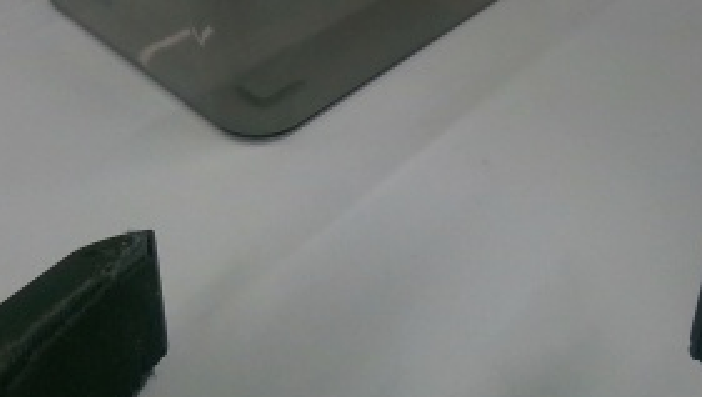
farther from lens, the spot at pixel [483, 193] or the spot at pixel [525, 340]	spot at pixel [483, 193]
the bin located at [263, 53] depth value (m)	0.182
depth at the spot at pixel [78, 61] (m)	0.239
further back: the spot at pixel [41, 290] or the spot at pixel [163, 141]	spot at pixel [163, 141]
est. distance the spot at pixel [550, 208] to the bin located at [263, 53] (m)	0.111
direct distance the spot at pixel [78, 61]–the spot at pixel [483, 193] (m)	0.180
